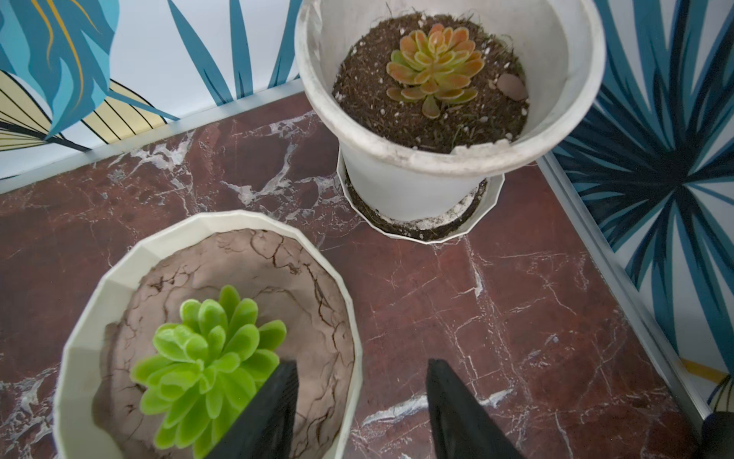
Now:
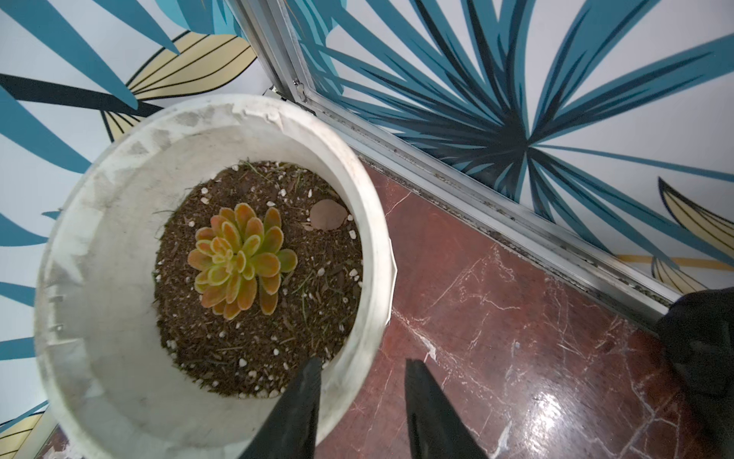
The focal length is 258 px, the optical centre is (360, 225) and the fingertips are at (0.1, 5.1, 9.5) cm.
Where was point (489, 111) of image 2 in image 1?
[669, 129]
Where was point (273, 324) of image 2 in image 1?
[424, 130]
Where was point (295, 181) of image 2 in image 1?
[499, 50]
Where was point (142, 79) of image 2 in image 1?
out of view
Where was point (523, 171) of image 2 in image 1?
[650, 215]
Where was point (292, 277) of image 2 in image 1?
[457, 110]
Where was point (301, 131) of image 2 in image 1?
out of view
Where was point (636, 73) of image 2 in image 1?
out of view
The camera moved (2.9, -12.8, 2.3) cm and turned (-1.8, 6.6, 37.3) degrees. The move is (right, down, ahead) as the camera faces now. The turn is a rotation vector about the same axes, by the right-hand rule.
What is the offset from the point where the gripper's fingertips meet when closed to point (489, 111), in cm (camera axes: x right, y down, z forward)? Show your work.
Same point in image 1: (669, 129)
Lens distortion: small
With the camera's turn undone = (669, 129) rotated by (1.8, -6.6, -37.3) degrees = (504, -16)
Shift in y = -16 - 111 = -127 px
Pixels from centre = -16 - 225 = -241 px
Depth = (focal length × move down - pixels from centre × move ahead) / shift = (258 × (-12.8) - (-241) × 2.3) / (-127) = (-3302.4 - (-554.3)) / (-127) = -2748.1 / (-127) = 21.6 cm
Right of the camera ≈ 10.8 cm
Down from the camera ≈ -9.0 cm
From the fingertips = (right, down, depth) - fingertips = (10.8, -9.0, 21.6) - (0.1, 5.1, 9.5) = (10.7, -14.1, 12.1) cm
Between the fingers? no
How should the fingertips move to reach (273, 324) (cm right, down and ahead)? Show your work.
Same point in image 1: (424, 130)
Lens distortion: small
With the camera's turn undone = (424, 130) rotated by (1.8, -6.6, -37.3) degrees = (323, 112)
Shift in y = 112 - 324 = -212 px
Pixels from centre = 112 - 225 = -113 px
Depth = (focal length × move down - pixels from centre × move ahead) / shift = (258 × (-12.8) - (-113) × 2.3) / (-212) = (-3302.4 - (-259.9)) / (-212) = -3042.5 / (-212) = 14.4 cm
Right of the camera ≈ -4.8 cm
Down from the camera ≈ 5.1 cm
From the fingertips = (right, down, depth) - fingertips = (-4.8, 5.1, 14.4) - (0.1, 5.1, 9.5) = (-4.9, 0.0, 4.9) cm
Between the fingers? no
